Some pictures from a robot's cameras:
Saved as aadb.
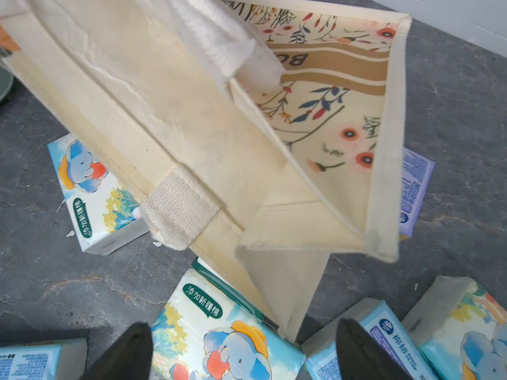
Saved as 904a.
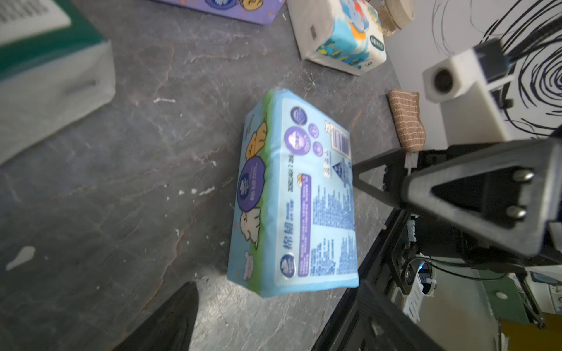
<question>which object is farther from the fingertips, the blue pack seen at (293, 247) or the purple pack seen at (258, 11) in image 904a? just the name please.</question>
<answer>the purple pack</answer>
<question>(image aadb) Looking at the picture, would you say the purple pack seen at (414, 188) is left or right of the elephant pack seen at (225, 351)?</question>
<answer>right</answer>
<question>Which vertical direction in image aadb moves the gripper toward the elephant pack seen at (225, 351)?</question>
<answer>down</answer>
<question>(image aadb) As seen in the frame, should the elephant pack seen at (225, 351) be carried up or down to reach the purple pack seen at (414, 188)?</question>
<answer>up</answer>
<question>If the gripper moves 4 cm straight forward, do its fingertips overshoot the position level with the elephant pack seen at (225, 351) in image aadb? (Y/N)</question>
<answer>N</answer>
